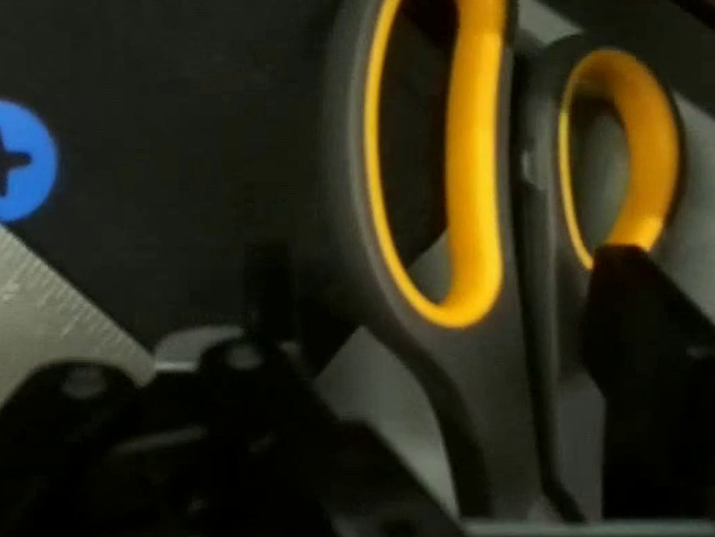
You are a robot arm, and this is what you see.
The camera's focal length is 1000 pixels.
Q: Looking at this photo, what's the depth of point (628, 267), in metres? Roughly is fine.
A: 0.16 metres.
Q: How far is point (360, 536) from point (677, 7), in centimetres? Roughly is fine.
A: 16 centimetres.
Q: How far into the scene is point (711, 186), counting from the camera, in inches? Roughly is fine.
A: 9 inches.
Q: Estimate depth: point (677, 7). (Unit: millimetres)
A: 210 millimetres.
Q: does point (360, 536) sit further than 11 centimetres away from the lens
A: No.
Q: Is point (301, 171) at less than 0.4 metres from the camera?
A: Yes.
